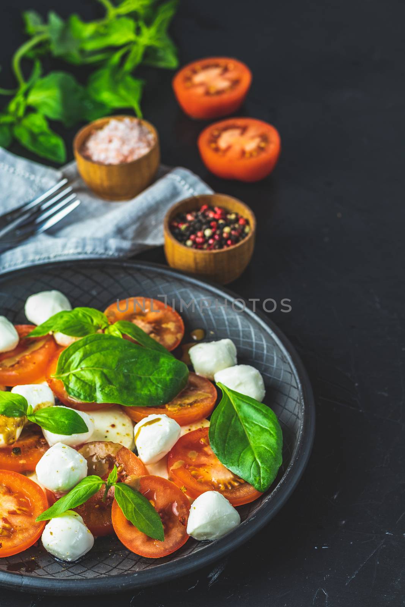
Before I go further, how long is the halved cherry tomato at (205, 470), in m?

0.050

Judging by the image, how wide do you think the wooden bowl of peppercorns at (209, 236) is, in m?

0.058

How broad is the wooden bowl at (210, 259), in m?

0.061

